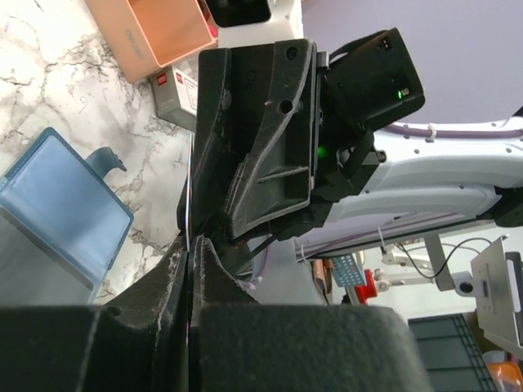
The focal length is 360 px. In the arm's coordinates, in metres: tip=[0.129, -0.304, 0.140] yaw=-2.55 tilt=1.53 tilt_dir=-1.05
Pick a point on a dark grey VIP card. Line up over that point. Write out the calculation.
Dark grey VIP card: at (8, 271)
Going straight down, the gripper lands at: (15, 297)
Gap right in the image: about -0.009 m
Gap up in the image: about 0.012 m
Image right, in the arm's axes = (cos(yaw), sin(yaw)) = (cos(-2.55), sin(-2.55)) = (-0.830, -0.558)
Image up, in the arm's axes = (-sin(yaw), cos(yaw)) = (0.558, -0.830)
Move = gap right * image right + gap up * image up = -0.009 * (-0.830, -0.558) + 0.012 * (0.558, -0.830) = (0.014, -0.005) m
New position = tip + move = (0.129, -0.304) + (0.014, -0.005) = (0.143, -0.309) m
Distance to move = sqrt(0.014^2 + (-0.005)^2) = 0.015 m
Lined up already (within 0.02 m)? 0.015 < 0.02, so yes
